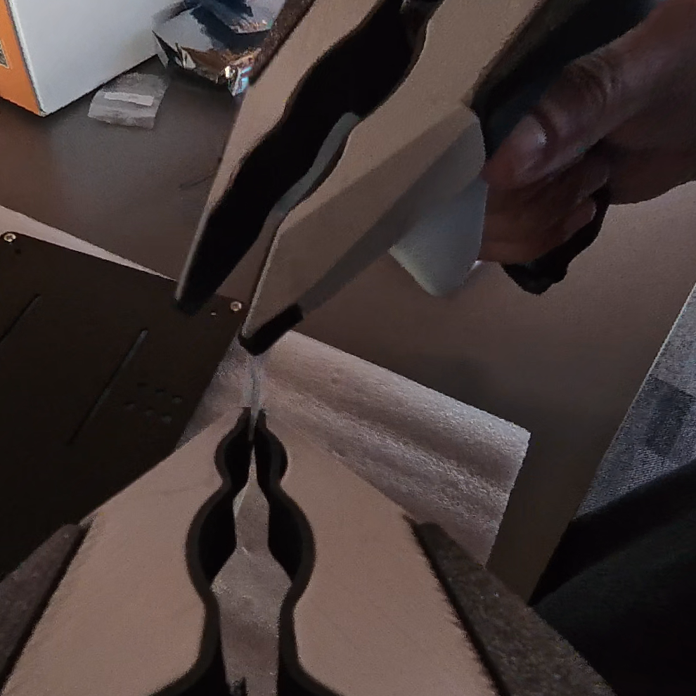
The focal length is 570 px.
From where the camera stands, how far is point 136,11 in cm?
39.6

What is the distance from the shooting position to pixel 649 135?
0.697 feet

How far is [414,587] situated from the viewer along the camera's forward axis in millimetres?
80

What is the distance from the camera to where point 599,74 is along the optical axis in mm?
175

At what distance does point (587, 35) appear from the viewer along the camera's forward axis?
137mm

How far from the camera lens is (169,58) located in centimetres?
40.1

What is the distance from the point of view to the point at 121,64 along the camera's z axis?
1.313 feet
